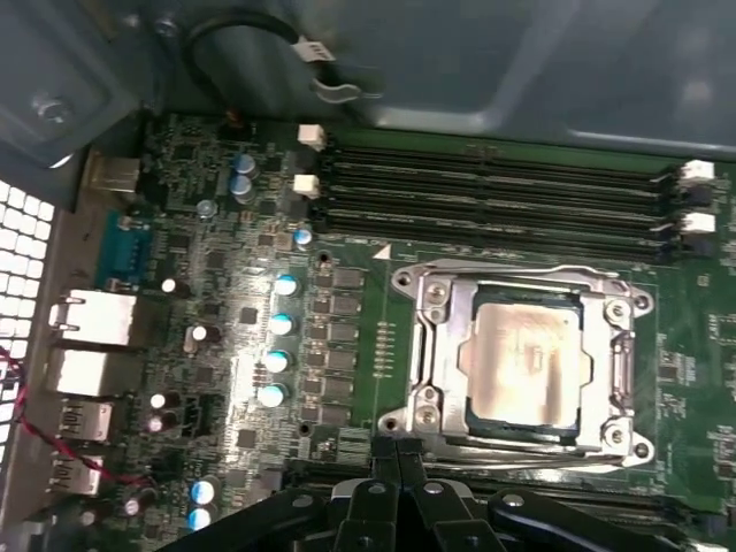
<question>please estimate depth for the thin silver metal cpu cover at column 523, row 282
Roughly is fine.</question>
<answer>Around 18 cm</answer>
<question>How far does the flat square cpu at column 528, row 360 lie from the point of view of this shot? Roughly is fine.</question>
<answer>Around 17 cm</answer>
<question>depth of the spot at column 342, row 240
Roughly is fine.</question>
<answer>Around 18 cm</answer>
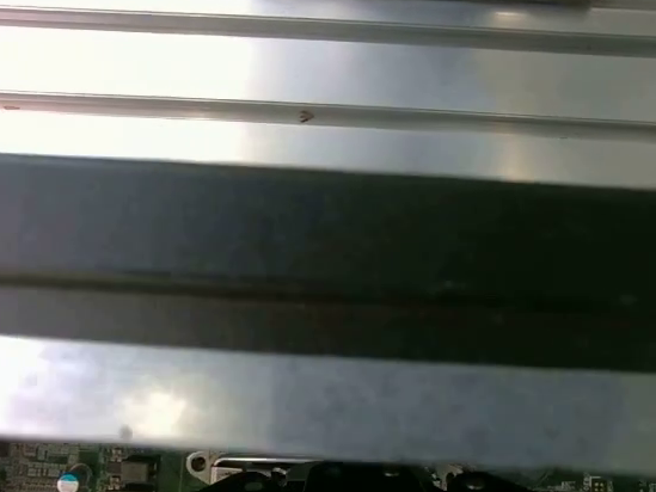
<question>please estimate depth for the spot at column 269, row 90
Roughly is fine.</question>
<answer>Around 22 cm</answer>
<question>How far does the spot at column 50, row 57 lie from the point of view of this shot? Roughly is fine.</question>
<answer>Around 22 cm</answer>
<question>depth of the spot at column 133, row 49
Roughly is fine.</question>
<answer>Around 22 cm</answer>
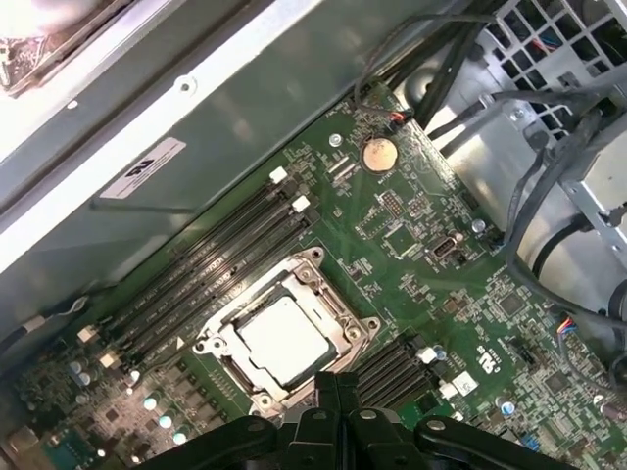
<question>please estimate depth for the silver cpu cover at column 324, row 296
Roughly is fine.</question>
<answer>Around 23 cm</answer>
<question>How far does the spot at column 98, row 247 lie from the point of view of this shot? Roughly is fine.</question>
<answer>Around 17 cm</answer>
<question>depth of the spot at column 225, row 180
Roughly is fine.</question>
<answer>Around 22 cm</answer>
